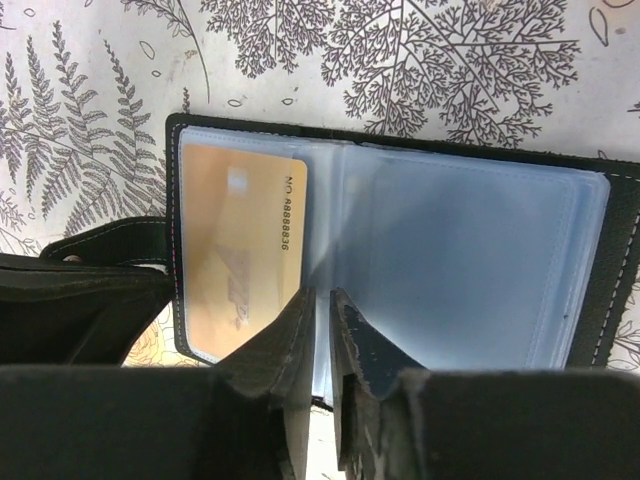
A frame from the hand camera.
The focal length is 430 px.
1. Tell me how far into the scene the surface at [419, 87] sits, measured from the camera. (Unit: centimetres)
12.7
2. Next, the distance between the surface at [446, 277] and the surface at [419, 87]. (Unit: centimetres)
5.7
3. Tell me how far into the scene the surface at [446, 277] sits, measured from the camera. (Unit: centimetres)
12.9
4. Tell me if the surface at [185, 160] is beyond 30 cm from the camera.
No.
